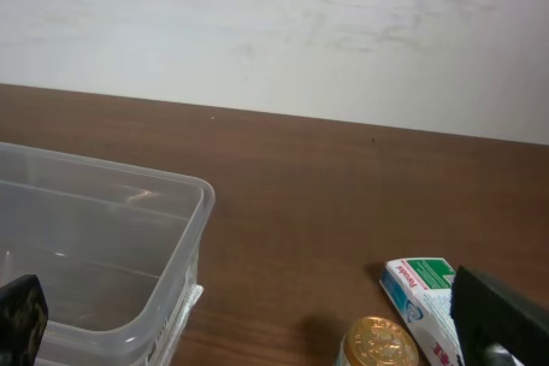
Q: Vertical offset of the gold-capped jar w.r.t. gripper axis, gripper frame.
A: 12.1 cm down
Q: gripper to the container near x=15, y=210: go left or go right?
A: Left
Q: Figure out whether the gold-capped jar lies left or right of the hand.
A: Right
